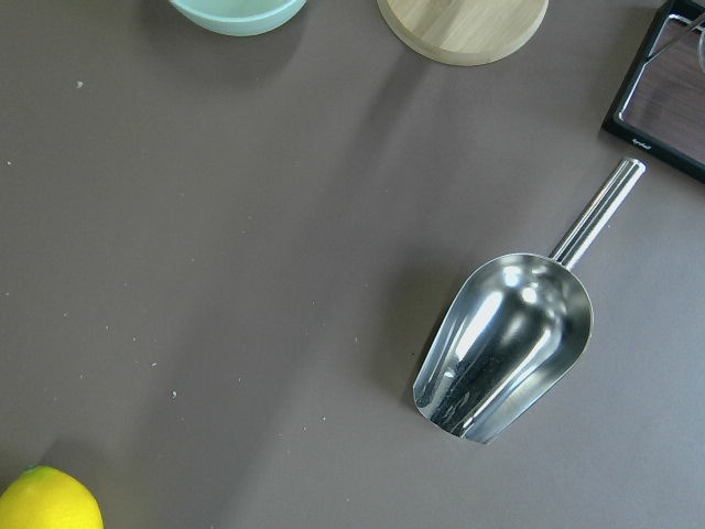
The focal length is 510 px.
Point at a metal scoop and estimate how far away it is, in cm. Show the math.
Position in the image: (507, 343)
Edges: (500, 257), (586, 343)
Size in pixels = √((586 - 500)² + (343 - 257)²) = 122 px
Real size ≈ 8.6 cm
Distance = focal length · real size / size in pixels = 510 · 8.6 / 122 = 36.0 cm
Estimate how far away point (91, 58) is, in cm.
41.1
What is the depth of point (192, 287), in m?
0.39
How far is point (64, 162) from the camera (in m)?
0.40
